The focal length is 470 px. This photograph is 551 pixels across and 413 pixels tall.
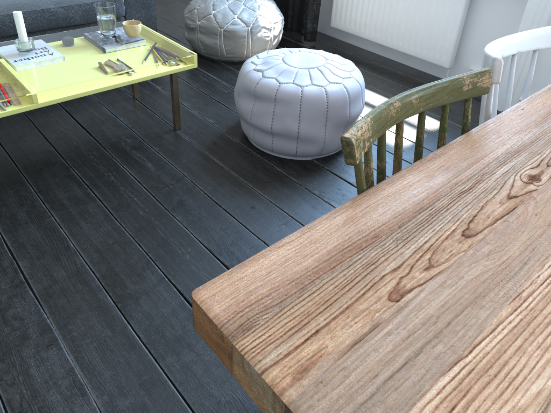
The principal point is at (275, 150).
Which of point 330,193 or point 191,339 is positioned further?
point 330,193

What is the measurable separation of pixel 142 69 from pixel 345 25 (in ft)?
5.94

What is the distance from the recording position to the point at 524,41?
1.23 meters

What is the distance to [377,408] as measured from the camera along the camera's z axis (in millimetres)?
474

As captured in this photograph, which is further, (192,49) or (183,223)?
(192,49)

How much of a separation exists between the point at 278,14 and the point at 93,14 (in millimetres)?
1163

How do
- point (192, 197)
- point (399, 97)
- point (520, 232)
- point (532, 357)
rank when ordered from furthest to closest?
point (192, 197) → point (399, 97) → point (520, 232) → point (532, 357)

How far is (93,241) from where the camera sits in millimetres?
1657

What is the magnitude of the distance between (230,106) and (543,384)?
219cm

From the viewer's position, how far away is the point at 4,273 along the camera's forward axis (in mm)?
1510

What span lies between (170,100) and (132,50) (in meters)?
9.15

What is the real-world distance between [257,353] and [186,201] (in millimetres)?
1392

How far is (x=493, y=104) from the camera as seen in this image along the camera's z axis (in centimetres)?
126

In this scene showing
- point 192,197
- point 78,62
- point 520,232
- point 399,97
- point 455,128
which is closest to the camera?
point 520,232

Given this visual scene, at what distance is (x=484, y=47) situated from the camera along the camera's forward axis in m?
2.79

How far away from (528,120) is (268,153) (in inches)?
51.5

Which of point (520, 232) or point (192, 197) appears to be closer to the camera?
point (520, 232)

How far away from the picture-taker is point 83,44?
1094cm

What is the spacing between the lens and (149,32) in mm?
11294

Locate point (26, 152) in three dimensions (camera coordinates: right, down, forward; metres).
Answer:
(-1.10, 0.01, 2.10)

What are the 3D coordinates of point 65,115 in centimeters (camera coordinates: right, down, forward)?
(-106, -18, 240)

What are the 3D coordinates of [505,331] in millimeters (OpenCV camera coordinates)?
(273, 215, 562)

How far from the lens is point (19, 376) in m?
1.23
